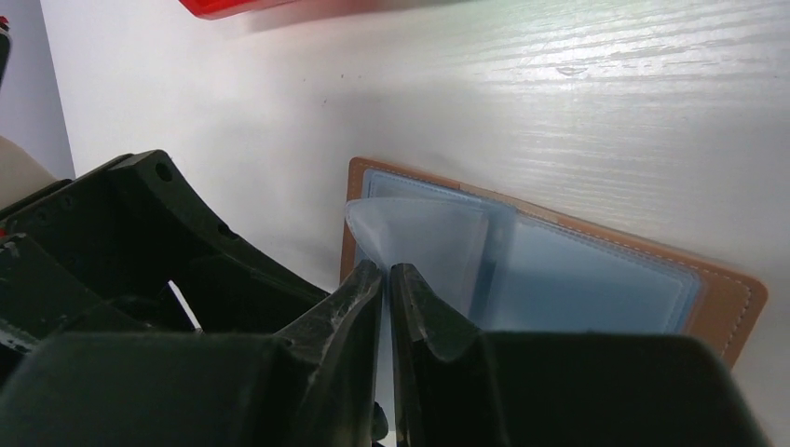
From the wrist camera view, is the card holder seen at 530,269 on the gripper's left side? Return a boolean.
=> False
